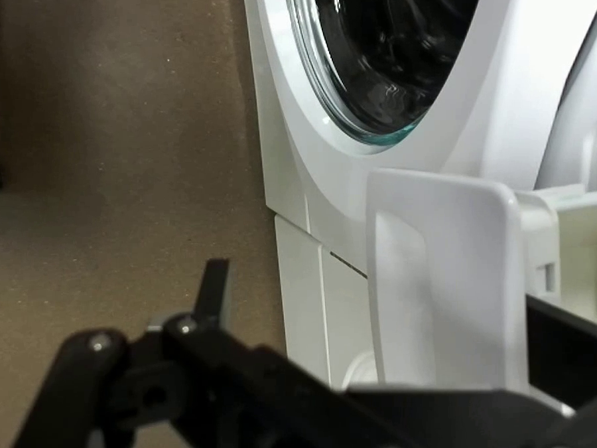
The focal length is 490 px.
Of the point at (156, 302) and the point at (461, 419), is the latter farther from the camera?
no
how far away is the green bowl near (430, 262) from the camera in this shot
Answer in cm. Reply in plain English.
This image doesn't seem to have a green bowl in it.
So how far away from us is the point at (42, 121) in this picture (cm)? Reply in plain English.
Close to 79.4 cm.
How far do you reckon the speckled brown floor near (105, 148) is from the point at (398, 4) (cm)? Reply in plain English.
About 54.1 cm.
